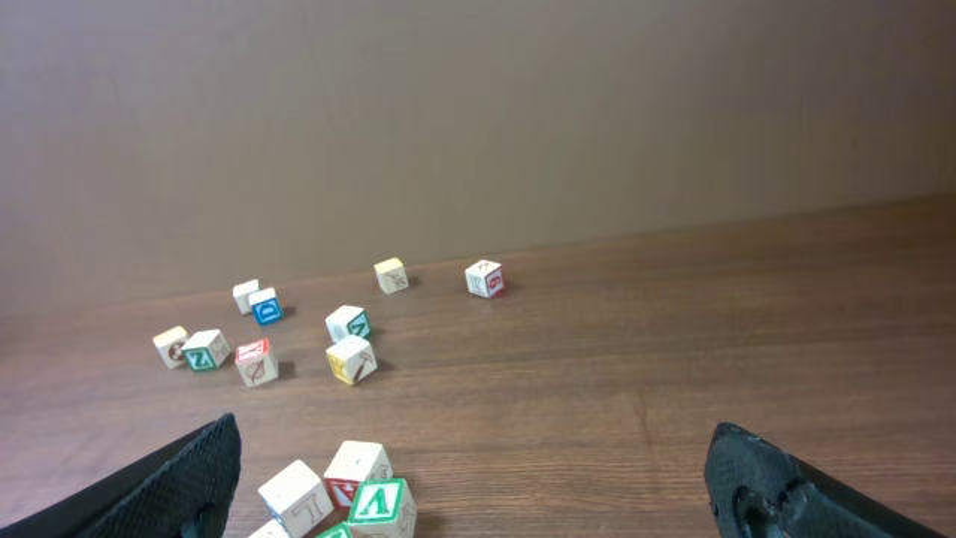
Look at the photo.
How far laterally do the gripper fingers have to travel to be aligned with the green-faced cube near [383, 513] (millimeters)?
Left: 51 millimeters
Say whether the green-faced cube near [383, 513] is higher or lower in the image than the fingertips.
Lower
